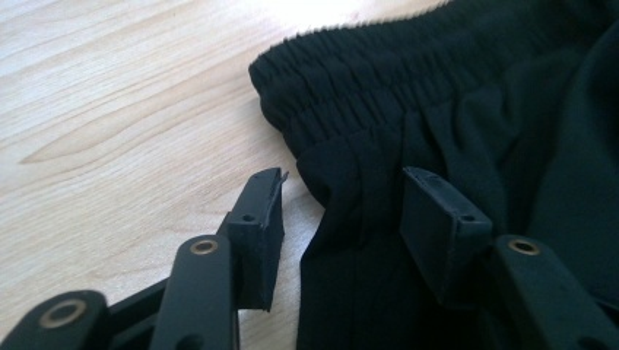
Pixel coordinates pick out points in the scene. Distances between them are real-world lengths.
* **distance from the spot at x=485, y=133 to the spot at x=199, y=80:** 0.122 m.
* **true distance the spot at x=501, y=207 to the spot at x=227, y=98:** 0.114 m.
* **the spot at x=270, y=177 / the spot at x=561, y=82 distance:** 0.141 m.
* **the spot at x=485, y=133 depth from viewpoint:** 0.126 m.
* **the spot at x=501, y=207 observed depth:** 0.106 m.
* **depth to the spot at x=561, y=82:** 0.143 m.
* **the spot at x=199, y=80 depth value:** 0.140 m.
* **range to the spot at x=270, y=177:** 0.094 m.
